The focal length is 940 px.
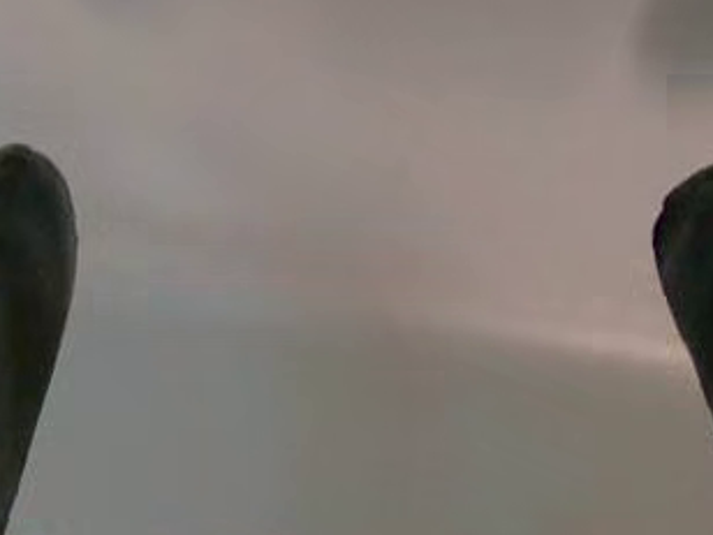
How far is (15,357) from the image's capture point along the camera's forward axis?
79 mm

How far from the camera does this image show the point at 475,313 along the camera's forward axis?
15.1cm

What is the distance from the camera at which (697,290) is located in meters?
0.096

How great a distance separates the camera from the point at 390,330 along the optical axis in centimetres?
15.5
